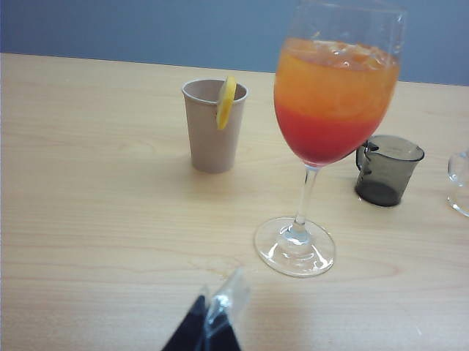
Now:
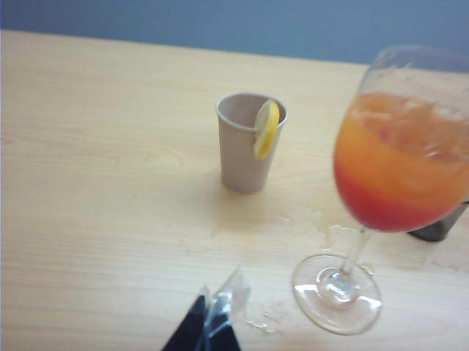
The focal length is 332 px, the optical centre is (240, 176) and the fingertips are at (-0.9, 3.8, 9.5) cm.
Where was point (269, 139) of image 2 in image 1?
[227, 105]
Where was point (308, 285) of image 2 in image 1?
[268, 240]
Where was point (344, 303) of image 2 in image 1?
[301, 252]
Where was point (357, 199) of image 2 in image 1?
[296, 130]
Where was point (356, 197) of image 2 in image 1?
[295, 127]
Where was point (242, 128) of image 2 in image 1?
[205, 101]
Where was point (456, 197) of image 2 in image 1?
[381, 107]
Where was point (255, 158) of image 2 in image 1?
[218, 128]
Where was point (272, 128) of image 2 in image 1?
[229, 95]
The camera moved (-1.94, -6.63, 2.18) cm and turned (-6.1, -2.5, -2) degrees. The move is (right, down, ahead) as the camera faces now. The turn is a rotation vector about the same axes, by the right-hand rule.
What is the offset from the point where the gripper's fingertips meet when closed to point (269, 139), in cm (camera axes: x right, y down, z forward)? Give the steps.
Same point in image 1: (227, 105)
Lens distortion: small
Without the rotation = (227, 105) rotated by (6.1, 2.5, 2) degrees = (245, 67)
Disparity in y = 67 − 139 = -72 px
Pixels from centre = 67 − 176 = -109 px
Depth = (focal length × move down − pixels from centre × move ahead) ÷ disparity = (332 × (-6.63) − (-109) × 2.18) ÷ (-72) = (-2201.16 − (-237.62)) ÷ (-72) = -1963.54 ÷ (-72) = 27.3 cm
Right of the camera = (x − centre x) × depth ÷ focal length = (269 − 240) × 27.3 ÷ 332 = 2.4 cm
Down from the camera = (y − centre y) × depth ÷ focal length = (139 − 176) × 27.3 ÷ 332 = -3.0 cm
Offset = (right, down, depth) − fingertips = (2.4, -3.0, 27.3) − (-0.9, 3.8, 9.5) = (3.3, -6.8, 17.8) cm
Between the fingers? no
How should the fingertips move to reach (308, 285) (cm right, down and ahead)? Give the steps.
Same point in image 1: (268, 240)
Lens distortion: small
Without the rotation = (268, 240) rotated by (6.1, 2.5, 2) degrees = (281, 205)
Disparity in y = 205 − 285 = -80 px
Pixels from centre = 205 − 176 = 29 px
Depth = (focal length × move down − pixels from centre × move ahead) ÷ disparity = (332 × (-6.63) − 29 × 2.18) ÷ (-80) = (-2201.16 − 63.22) ÷ (-80) = -2264.38 ÷ (-80) = 28.3 cm
Right of the camera = (x − centre x) × depth ÷ focal length = (308 − 240) × 28.3 ÷ 332 = 5.8 cm
Down from the camera = (y − centre y) × depth ÷ focal length = (285 − 176) × 28.3 ÷ 332 = 9.3 cm
Offset = (right, down, depth) − fingertips = (5.8, 9.3, 28.3) − (-0.9, 3.8, 9.5) = (6.7, 5.5, 18.8) cm
Between the fingers? no
